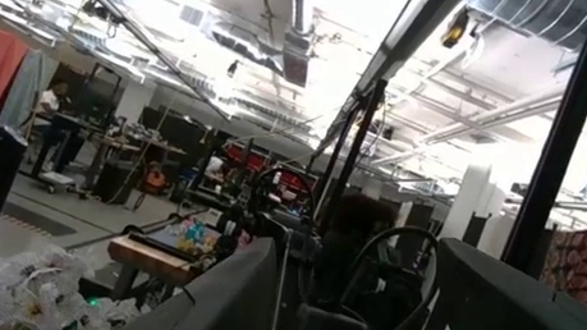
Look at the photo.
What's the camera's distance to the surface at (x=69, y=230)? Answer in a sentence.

Its depth is about 4.3 metres.

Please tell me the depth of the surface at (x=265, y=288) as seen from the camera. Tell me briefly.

Roughly 0.1 metres from the viewpoint.

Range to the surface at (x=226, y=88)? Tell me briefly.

About 5.8 metres.

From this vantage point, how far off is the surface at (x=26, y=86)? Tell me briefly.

Depth: 5.4 metres.

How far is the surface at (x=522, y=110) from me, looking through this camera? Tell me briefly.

4.0 metres or so.

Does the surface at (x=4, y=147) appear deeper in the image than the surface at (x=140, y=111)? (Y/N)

N

